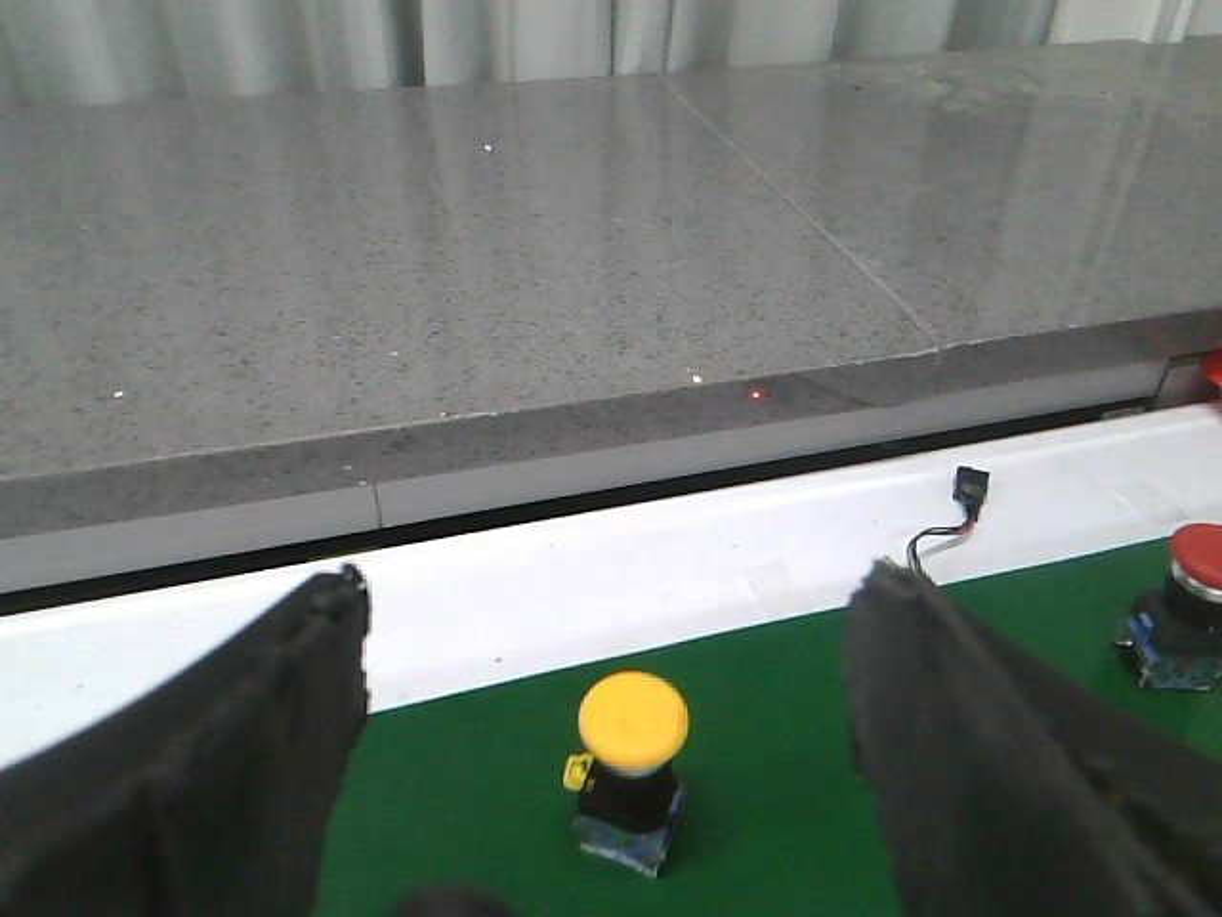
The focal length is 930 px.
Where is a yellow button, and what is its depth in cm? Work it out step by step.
Location: (634, 715)
Opposite edges: (579, 720), (688, 720)
Span in pixels = 688 - 579 = 109 px
True span ≈ 3.7 cm
Distance = focal length · true span / span in pixels = 930 · 3.7 / 109 = 31.6 cm
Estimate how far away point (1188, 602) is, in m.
0.416
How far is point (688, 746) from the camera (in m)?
0.402
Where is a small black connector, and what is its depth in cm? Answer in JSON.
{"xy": [969, 478], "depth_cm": 63.9}
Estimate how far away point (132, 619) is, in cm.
54.4
